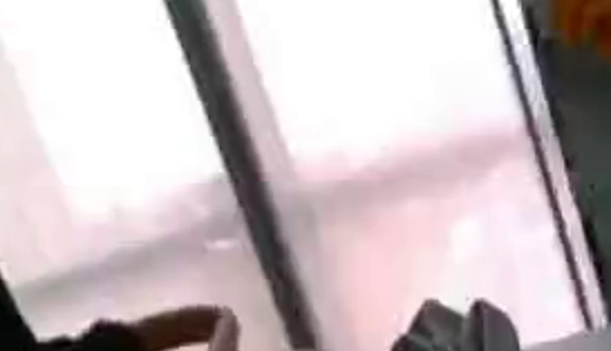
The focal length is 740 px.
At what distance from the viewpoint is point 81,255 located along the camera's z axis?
203.3 cm

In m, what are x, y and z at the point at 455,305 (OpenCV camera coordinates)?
(0.364, 0.313, 1.741)

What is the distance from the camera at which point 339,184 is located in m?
1.807

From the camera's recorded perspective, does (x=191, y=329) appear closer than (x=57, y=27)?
Yes

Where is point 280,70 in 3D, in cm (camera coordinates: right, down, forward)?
(-4.8, -24.2, 181.8)

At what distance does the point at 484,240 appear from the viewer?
5.610ft

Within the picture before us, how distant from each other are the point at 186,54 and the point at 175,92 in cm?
10.2

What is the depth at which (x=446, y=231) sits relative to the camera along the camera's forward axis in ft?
5.690

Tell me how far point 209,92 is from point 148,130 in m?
0.195

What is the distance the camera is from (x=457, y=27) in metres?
1.675

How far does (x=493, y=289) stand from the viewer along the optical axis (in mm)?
1712

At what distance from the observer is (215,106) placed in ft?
6.127

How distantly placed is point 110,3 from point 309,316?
2.924 feet

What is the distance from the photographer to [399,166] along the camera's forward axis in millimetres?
1753

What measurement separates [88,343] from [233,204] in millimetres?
471

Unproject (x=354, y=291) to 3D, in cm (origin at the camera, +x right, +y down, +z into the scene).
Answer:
(12.6, 28.9, 182.4)

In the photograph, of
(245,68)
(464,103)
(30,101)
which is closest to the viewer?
(464,103)

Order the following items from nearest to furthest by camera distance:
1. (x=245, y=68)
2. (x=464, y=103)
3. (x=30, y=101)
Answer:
1. (x=464, y=103)
2. (x=245, y=68)
3. (x=30, y=101)

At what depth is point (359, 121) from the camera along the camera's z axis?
5.818ft

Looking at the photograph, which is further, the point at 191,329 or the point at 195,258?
the point at 195,258

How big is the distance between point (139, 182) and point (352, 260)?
0.577 metres

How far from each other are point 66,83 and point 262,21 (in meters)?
0.532
